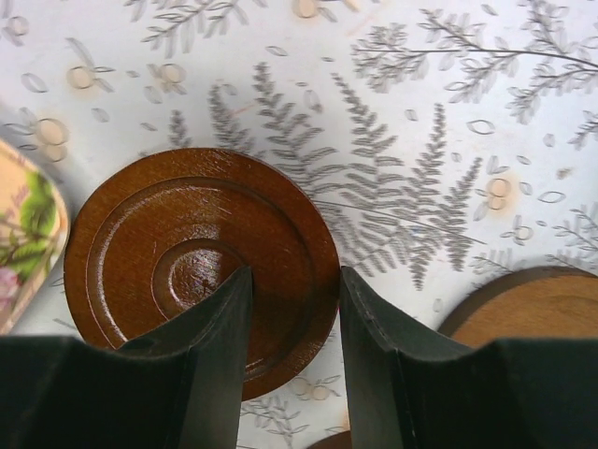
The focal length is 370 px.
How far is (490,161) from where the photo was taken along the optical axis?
151 mm

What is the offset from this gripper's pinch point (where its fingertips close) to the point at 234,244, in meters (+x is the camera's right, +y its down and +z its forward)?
(-0.024, -0.013, -0.005)

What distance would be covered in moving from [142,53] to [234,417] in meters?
0.129

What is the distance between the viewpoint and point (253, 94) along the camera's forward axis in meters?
0.141

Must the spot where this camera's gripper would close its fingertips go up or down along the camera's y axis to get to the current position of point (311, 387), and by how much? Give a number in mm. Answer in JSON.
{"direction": "down", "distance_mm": 55}

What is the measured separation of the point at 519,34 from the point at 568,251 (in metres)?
0.095

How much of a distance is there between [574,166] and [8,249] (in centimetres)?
23.5

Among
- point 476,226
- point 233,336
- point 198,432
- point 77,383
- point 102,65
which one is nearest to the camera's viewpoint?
point 77,383

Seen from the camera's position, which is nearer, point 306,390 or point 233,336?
point 233,336

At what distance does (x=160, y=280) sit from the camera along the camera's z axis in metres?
0.147

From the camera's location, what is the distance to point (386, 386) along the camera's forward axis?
0.064 meters

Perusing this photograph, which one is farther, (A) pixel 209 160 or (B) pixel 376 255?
(B) pixel 376 255

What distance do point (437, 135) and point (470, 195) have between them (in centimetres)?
3.0

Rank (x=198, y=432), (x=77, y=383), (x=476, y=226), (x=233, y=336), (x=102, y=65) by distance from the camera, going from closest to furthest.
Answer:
1. (x=77, y=383)
2. (x=198, y=432)
3. (x=233, y=336)
4. (x=102, y=65)
5. (x=476, y=226)

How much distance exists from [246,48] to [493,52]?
96 millimetres

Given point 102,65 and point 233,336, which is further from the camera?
point 102,65

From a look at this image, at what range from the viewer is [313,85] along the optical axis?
0.463 feet

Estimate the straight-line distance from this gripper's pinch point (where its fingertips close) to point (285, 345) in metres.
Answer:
0.030

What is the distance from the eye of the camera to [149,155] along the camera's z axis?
13.5 cm

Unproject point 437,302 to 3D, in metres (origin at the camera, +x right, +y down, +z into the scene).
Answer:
(0.062, 0.033, 0.165)

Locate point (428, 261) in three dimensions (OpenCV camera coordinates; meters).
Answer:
(0.056, 0.014, 0.160)

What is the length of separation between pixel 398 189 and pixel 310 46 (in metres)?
0.066

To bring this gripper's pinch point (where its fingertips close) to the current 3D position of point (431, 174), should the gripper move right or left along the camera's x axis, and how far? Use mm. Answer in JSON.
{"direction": "right", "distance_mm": 56}

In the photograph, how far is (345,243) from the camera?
15.6cm

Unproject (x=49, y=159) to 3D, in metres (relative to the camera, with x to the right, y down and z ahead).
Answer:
(-0.098, -0.027, 0.142)

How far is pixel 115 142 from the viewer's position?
142 mm

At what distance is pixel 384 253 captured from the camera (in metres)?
0.158
